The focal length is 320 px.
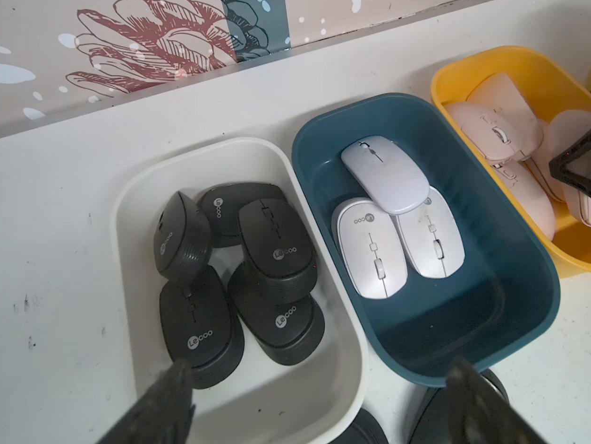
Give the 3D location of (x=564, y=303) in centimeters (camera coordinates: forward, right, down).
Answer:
(29.8, 26.1, 7.4)

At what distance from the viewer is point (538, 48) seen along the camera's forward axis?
1.439 ft

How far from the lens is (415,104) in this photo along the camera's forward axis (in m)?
0.32

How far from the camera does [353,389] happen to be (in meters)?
0.23

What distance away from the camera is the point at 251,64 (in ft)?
1.53

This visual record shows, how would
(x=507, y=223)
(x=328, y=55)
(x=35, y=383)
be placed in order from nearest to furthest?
(x=507, y=223)
(x=35, y=383)
(x=328, y=55)

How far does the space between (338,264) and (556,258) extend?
0.18 m

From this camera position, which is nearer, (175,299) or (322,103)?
(175,299)

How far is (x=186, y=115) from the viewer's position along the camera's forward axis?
1.365ft

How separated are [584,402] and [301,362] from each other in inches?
9.56

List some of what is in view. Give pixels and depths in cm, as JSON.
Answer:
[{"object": "white bin", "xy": [235, 164], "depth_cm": 33.2}, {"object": "blue bin", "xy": [504, 230], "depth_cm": 28.0}]

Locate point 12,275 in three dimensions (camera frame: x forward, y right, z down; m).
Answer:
(0.343, -0.280, 0.048)

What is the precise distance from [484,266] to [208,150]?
11.53 inches

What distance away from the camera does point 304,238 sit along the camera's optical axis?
0.917 feet

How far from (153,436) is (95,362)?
27.7cm

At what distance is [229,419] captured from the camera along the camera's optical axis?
0.28 m

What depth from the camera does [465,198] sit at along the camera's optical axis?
0.32m

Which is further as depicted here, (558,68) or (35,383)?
(558,68)
